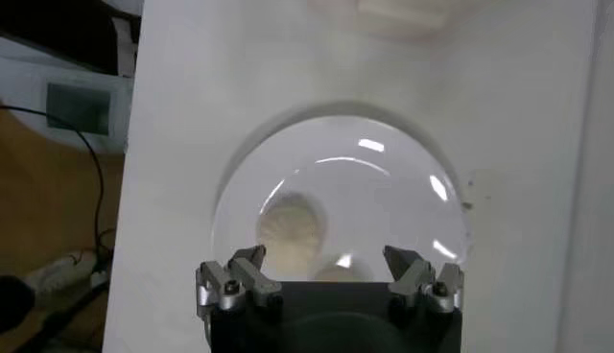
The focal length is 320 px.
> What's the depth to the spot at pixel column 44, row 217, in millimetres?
1128 millimetres
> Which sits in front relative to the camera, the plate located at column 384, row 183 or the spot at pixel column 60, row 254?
the plate located at column 384, row 183
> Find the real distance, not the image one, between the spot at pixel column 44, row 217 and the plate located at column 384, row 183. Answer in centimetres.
129.2 centimetres
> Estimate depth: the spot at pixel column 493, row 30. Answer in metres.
0.411 metres
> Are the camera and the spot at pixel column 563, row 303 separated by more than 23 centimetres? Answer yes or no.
yes
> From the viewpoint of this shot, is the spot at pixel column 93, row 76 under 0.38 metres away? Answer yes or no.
no
